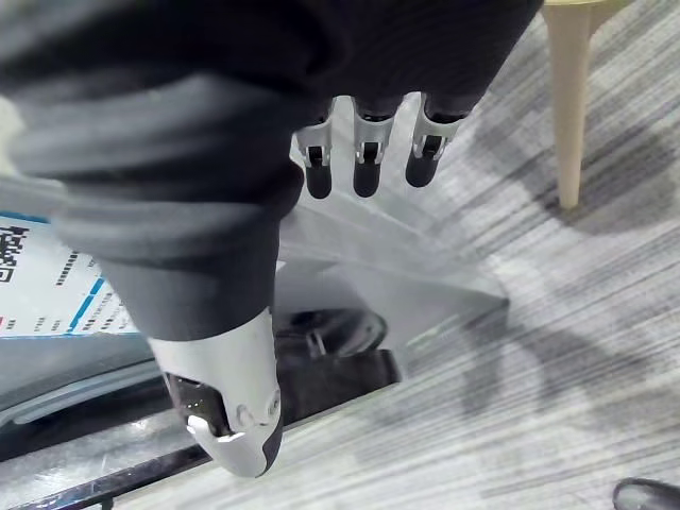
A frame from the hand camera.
Of the surface at (84,289) and the surface at (594,131), the camera is closer to the surface at (84,289).
The real-world distance between the surface at (612,150) and the surface at (84,289) is approximately sixty-six centimetres.
The z-distance from the camera to the surface at (185,395) is six centimetres.
Weighing the surface at (623,390) against the surface at (103,224) for camera distance, the nearer is the surface at (103,224).
The image puts the surface at (500,197) at a depth of fifty-eight centimetres.
The camera is separated from the surface at (612,150) by forty-eight centimetres.
